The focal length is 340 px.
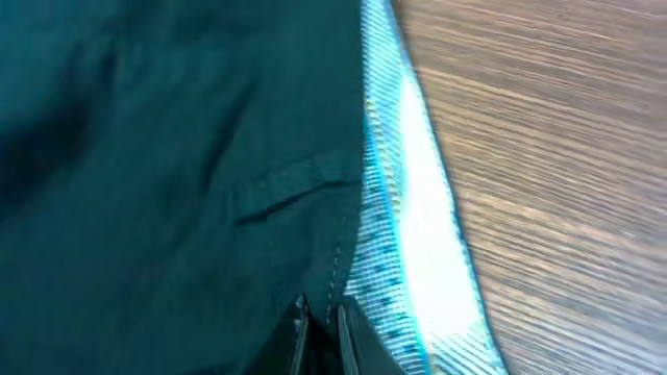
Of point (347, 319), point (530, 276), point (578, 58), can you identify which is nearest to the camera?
point (347, 319)

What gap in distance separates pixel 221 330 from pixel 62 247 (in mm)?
76

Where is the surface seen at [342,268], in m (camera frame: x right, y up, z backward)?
(0.004, -0.027, -0.113)

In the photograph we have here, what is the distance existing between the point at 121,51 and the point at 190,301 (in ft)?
0.394

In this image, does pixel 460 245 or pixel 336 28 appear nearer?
pixel 460 245

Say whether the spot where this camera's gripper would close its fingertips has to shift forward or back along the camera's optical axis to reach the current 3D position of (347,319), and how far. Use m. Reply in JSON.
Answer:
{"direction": "back", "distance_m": 0.021}

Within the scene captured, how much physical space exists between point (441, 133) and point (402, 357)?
76 millimetres

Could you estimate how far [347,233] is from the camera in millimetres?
116

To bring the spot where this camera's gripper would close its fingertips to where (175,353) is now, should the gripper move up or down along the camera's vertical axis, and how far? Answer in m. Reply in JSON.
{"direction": "down", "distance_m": 0.022}

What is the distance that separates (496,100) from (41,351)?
189mm

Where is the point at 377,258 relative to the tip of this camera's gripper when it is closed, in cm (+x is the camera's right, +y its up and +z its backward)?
(1.6, 1.1, -1.7)

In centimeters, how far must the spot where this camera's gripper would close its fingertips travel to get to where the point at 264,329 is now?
3.0

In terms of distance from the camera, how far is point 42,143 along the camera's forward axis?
0.148 m

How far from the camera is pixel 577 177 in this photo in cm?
11.2

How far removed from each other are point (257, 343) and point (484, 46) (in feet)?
0.450

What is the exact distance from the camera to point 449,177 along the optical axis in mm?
118

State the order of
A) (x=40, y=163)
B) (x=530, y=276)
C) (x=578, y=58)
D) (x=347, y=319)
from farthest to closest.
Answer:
(x=40, y=163) > (x=578, y=58) > (x=530, y=276) > (x=347, y=319)

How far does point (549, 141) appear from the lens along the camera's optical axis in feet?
0.384

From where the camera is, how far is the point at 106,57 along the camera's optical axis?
6.15 inches

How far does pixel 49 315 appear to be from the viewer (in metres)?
0.124

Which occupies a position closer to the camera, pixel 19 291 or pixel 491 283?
pixel 491 283

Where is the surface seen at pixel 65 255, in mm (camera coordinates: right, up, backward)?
(-104, -27, -131)

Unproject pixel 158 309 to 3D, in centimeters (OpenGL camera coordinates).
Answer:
(-6.1, -4.4, -12.0)

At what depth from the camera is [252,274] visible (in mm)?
118

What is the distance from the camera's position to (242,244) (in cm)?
12.2

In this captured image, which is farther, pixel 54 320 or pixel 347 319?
pixel 54 320

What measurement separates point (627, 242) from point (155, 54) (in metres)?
0.195
